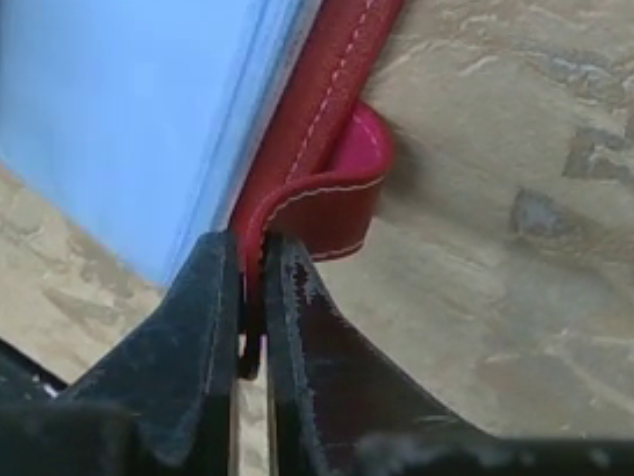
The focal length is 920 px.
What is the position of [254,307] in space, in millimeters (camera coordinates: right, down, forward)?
(-8, 9, 123)

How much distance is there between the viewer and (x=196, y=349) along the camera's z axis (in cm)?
9.6

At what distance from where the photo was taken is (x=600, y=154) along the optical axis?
0.139 meters

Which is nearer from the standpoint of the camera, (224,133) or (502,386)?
(224,133)

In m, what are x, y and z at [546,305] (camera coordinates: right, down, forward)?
(0.039, 0.011, 0.160)

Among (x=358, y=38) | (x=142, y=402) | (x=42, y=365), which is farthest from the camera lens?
(x=42, y=365)

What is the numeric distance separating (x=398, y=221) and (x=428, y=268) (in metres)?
0.010

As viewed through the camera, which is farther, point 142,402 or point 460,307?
point 460,307

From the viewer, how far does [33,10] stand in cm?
16.0

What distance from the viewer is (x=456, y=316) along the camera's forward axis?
171 millimetres

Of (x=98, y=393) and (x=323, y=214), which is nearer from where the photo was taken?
(x=98, y=393)

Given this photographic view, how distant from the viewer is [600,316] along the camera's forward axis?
156 millimetres

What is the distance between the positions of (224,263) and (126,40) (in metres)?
0.050

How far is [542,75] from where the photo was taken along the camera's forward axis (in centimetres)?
13.7

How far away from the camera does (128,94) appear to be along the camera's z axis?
0.525 feet

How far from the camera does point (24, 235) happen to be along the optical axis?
220 mm

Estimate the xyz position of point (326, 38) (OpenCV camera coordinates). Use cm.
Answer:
(0.1, -3.2, 14.4)

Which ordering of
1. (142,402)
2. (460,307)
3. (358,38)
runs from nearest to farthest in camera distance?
(142,402) < (358,38) < (460,307)

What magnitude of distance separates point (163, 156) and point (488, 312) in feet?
0.212

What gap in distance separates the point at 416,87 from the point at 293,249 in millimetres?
35

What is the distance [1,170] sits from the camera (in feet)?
0.689

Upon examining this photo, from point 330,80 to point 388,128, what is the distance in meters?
0.013

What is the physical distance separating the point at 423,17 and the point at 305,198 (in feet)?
0.110
